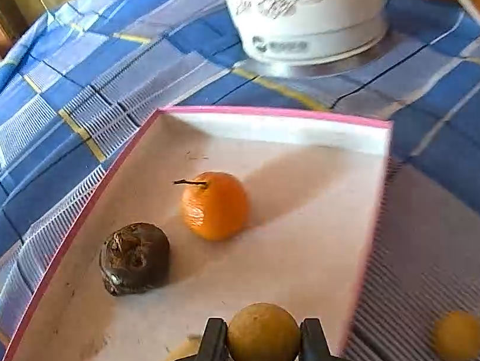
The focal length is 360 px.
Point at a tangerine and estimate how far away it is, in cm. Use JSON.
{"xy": [216, 207], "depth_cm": 20.5}
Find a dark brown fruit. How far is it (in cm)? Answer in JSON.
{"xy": [134, 255], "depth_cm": 20.7}
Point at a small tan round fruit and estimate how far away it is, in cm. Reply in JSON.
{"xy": [262, 332], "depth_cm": 11.0}
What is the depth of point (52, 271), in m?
0.21
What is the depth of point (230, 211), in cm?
20.8
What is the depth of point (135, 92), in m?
0.35
